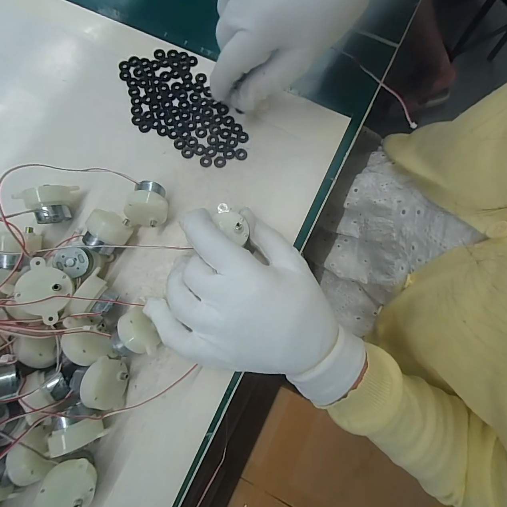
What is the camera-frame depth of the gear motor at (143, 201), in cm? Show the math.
Edges: (146, 180), (146, 227)
Real span across the line of sight ≈ 3.8 cm
Apparent span = 227 − 180 = 47 px
Focal length ≈ 290 px
Depth = focal length × real span ÷ apparent span = 290 × 3.8 ÷ 47 = 23.4 cm
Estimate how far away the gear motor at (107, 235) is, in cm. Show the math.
Edges: (86, 221), (126, 243)
Real span across the line of sight ≈ 3.6 cm
Apparent span = √((126 − 86)² + (243 − 221)²) = 46 px
Depth = focal length × real span ÷ apparent span = 290 × 3.6 ÷ 46 = 22.7 cm
